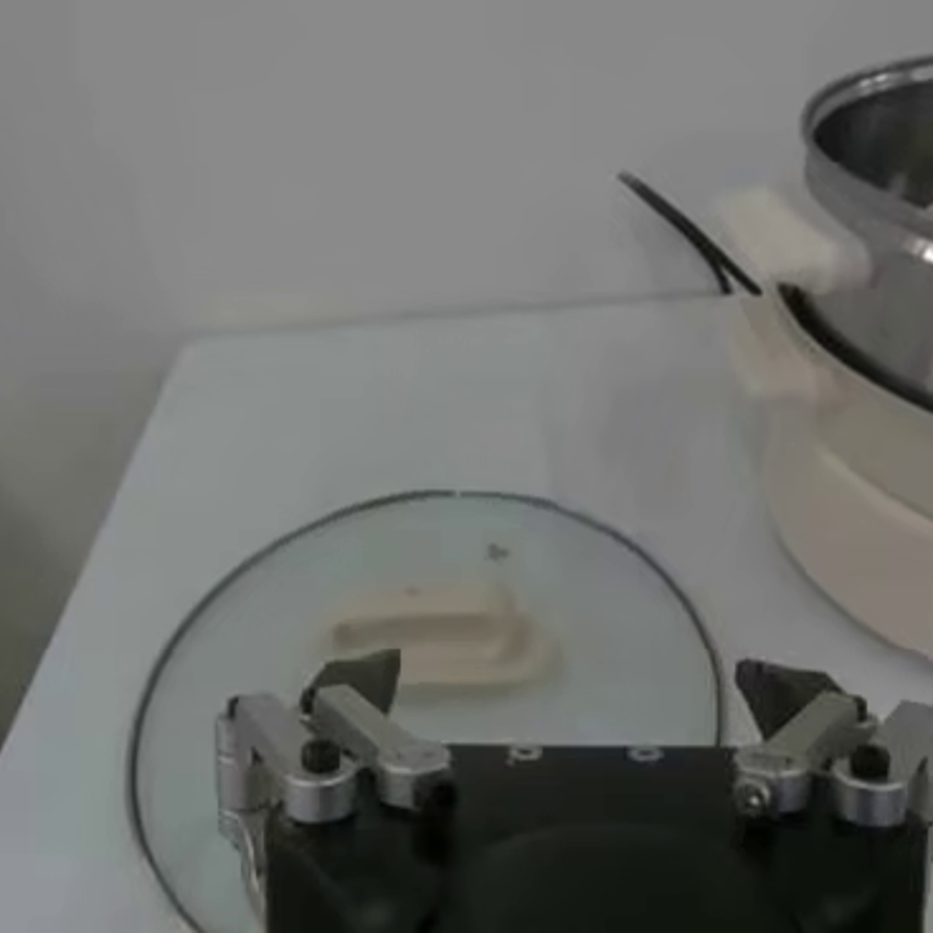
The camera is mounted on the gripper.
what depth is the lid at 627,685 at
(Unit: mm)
Approximately 408 mm

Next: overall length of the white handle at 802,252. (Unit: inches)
Approximately 2.6 in

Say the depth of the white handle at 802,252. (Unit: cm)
Approximately 34.4 cm

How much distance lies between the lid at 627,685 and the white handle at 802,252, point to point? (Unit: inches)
Approximately 8.5 in

